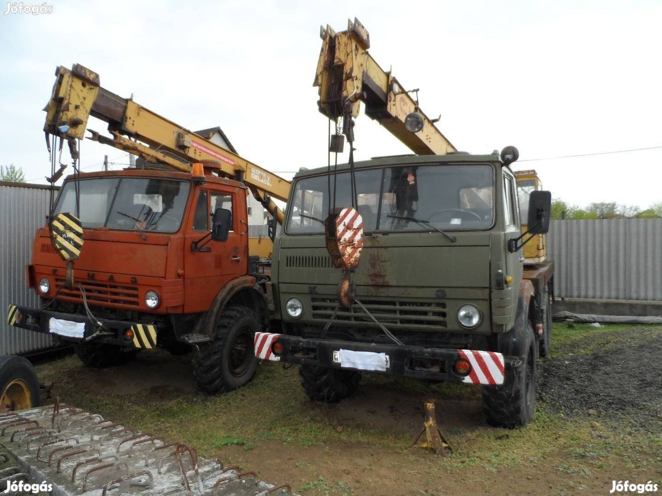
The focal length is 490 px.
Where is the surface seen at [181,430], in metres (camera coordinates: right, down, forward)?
(-1.35, 1.65, 4.41)

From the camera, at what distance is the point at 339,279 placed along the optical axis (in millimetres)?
4027

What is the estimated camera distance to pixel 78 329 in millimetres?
4828

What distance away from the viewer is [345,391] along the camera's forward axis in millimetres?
5023

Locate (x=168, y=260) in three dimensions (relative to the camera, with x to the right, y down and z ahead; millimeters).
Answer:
(-1604, 120, 4812)

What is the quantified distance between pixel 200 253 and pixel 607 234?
8040 millimetres

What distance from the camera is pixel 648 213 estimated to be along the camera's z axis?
27.0m

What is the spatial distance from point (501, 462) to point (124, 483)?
2.54m

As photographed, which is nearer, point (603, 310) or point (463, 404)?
point (463, 404)

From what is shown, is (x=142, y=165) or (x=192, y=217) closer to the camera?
(x=192, y=217)

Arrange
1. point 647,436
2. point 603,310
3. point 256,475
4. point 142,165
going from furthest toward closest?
point 603,310
point 142,165
point 647,436
point 256,475

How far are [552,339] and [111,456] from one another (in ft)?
22.7

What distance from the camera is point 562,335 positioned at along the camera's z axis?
8.04 m

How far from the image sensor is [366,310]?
3.86 m

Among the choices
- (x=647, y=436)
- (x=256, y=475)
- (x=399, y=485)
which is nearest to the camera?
(x=256, y=475)

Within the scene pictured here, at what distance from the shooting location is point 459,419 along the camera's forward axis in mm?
4398

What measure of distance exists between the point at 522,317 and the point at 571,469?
115cm

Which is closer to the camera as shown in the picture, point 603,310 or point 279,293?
point 279,293

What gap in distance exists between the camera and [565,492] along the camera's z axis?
312 centimetres

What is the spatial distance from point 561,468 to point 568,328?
19.6 ft

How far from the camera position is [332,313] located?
160 inches

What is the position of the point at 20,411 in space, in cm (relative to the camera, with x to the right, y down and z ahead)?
(-232, 122, 366)

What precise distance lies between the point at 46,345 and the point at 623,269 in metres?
9.93
